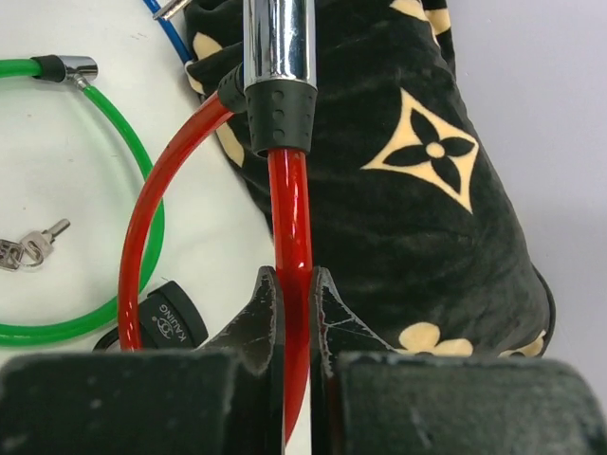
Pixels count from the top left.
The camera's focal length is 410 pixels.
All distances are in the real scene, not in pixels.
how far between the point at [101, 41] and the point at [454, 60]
about 466 millimetres
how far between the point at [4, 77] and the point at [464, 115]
about 481 millimetres
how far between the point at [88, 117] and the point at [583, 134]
about 625 millimetres
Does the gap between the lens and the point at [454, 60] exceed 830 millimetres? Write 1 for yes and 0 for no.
0
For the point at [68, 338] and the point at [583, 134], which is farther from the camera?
the point at [583, 134]
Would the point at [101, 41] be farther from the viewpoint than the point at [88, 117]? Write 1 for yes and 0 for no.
1
